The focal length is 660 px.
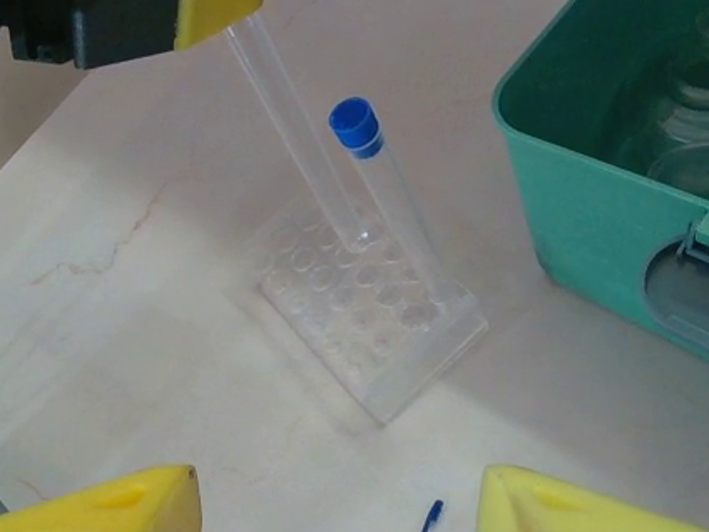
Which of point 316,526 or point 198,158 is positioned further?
point 198,158

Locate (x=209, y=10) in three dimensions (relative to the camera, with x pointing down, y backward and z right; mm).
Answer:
(-85, -216, -48)

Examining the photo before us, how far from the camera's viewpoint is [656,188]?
21.8 cm

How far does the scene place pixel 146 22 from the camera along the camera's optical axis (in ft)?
0.69

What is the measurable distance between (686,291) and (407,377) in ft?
0.53

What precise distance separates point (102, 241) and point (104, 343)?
3.55 inches

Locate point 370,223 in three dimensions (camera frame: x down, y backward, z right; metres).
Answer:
(-0.026, -0.407, 0.010)

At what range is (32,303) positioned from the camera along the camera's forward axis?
48.0 cm

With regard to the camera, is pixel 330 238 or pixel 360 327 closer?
pixel 360 327

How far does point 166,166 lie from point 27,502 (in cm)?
25.6

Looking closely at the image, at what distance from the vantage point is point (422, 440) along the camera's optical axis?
33.0 cm

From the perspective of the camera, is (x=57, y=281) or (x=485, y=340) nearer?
(x=485, y=340)

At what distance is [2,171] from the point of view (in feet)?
1.92

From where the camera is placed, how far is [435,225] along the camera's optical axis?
39.5 centimetres

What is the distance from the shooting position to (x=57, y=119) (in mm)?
595

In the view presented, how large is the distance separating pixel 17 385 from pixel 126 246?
0.12 m

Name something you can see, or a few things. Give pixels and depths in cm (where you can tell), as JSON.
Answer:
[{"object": "test tube", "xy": [298, 148]}, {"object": "clear rack", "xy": [377, 318]}, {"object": "standing capped tube", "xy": [360, 131], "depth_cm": 22.6}]

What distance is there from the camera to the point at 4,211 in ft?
1.81
